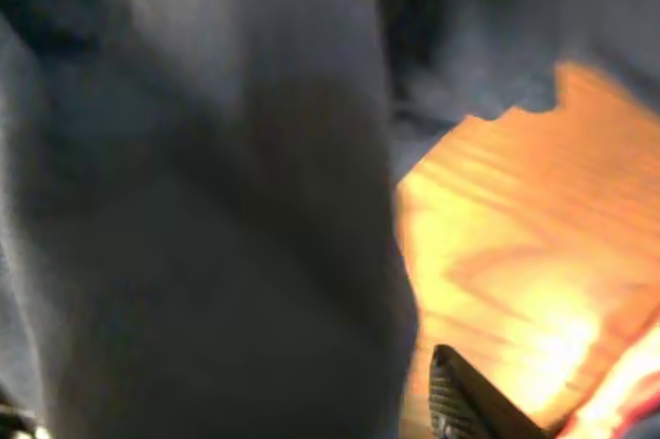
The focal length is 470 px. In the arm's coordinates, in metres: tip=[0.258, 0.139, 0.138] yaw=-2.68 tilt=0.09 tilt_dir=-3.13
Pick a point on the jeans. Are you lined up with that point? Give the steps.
Jeans: pixel (163, 230)
Spot straight below the gripper: (307, 143)
Gap right in the picture ≈ -0.053 m
Gap up in the picture ≈ -0.007 m
Picture right, in the arm's axes = (cos(yaw), sin(yaw)) = (cos(-2.68), sin(-2.68)) = (-0.895, -0.445)
Picture up, in the arm's axes = (-sin(yaw), cos(yaw)) = (0.445, -0.895)
Move = gap right × picture right + gap up × picture up = -0.053 × (-0.895, -0.445) + (-0.007) × (0.445, -0.895) = (0.044, 0.030) m
New position = tip + move = (0.258, 0.139) + (0.044, 0.030) = (0.302, 0.169) m
Distance to move = √(0.044² + 0.030²) = 0.053 m
Lined up (within 0.02 m)? 0.053 ≥ 0.02, so no
